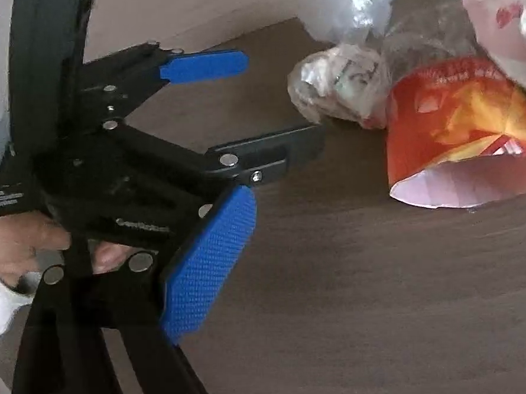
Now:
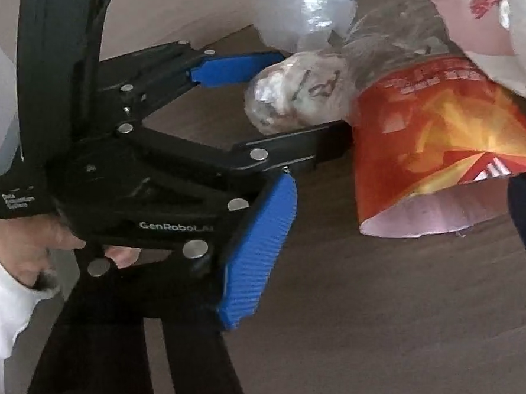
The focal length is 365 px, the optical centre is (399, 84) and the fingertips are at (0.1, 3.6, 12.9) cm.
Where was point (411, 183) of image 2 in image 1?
[440, 152]
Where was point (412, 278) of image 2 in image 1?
[425, 244]
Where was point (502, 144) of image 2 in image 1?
[516, 130]
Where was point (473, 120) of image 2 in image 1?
[494, 108]
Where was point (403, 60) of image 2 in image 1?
[435, 57]
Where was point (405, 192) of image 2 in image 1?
[435, 159]
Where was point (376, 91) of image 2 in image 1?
[413, 79]
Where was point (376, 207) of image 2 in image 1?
[408, 171]
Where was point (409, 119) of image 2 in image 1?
[442, 102]
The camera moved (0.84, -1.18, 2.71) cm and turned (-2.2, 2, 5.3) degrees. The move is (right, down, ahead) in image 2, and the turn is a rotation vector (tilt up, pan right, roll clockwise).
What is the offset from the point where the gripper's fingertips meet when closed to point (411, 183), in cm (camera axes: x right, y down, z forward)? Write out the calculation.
Match in image 1: (440, 152)
Lens distortion: small
With the camera's turn undone = (440, 152) rotated by (2.2, -2, -5.3) degrees = (432, 134)
Disparity in y = 134 - 183 = -49 px
Pixels from centre = 134 - 84 = 50 px
Depth = (focal length × move down - pixels from centre × move ahead) / disparity = (365 × (-1.18) - 50 × 2.71) / (-49) = (-430.7 - 135.5) / (-49) = -566.2 / (-49) = 11.6 cm
Right of the camera = (x - centre x) × depth / focal length = (411 - 399) × 11.6 / 365 = 0.4 cm
Down from the camera = (y - centre y) × depth / focal length = (183 - 84) × 11.6 / 365 = 3.1 cm
Offset = (right, down, depth) - fingertips = (0.4, 3.1, 11.6) - (0.1, 3.6, 12.9) = (0.3, -0.5, -1.3) cm
Between the fingers? yes
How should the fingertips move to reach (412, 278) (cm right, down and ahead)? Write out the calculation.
Match in image 1: (425, 244)
Lens distortion: too large to triangulate
Estimated depth ≈ 13.0 cm
Right of the camera ≈ 0.5 cm
Down from the camera ≈ 7.7 cm
Offset = (right, down, depth) - fingertips = (0.5, 7.7, 13.0) - (0.1, 3.6, 12.9) = (0.4, 4.1, 0.1) cm
Between the fingers? no
